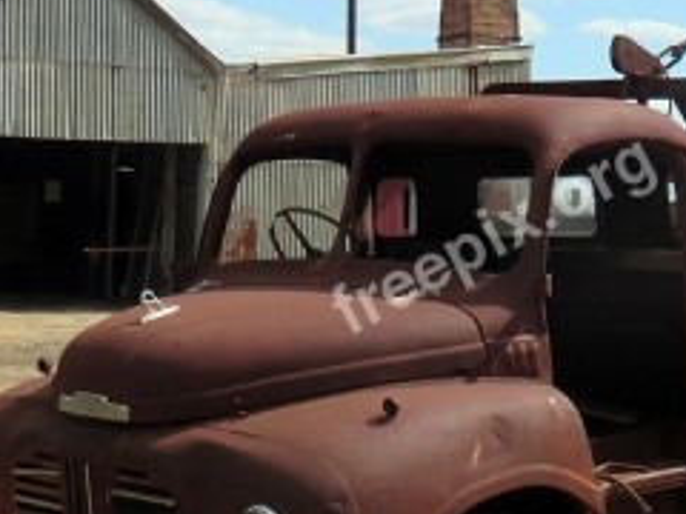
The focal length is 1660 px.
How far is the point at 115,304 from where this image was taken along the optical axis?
24.9 meters

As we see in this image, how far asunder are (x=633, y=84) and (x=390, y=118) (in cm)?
110

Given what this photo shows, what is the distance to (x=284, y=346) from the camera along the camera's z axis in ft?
16.4

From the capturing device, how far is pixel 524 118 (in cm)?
563

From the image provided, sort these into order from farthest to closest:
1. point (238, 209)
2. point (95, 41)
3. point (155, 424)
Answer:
point (95, 41)
point (238, 209)
point (155, 424)

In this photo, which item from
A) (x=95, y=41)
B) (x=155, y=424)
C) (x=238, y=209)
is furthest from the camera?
(x=95, y=41)

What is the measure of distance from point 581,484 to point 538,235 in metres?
0.88

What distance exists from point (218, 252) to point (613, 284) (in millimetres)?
1509

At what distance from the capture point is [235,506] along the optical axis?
454 centimetres

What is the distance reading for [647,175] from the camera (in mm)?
6053

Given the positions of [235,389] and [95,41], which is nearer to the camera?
[235,389]

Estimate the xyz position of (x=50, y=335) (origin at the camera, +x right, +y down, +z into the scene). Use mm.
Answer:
(-3341, 920, 19847)

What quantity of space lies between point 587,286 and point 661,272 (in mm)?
336

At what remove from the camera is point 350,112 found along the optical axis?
601 centimetres

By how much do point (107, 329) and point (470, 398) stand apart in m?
1.13

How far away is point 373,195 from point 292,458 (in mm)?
1589

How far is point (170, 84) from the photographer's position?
23.5 m

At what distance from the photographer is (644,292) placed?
6.22m

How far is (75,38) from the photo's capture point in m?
22.9

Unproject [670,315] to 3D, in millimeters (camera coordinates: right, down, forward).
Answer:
(1228, 219, 6168)

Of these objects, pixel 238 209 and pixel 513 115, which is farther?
pixel 238 209

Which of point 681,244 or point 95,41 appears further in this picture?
point 95,41

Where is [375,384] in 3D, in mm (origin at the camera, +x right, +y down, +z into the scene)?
(102, 386, 5065)
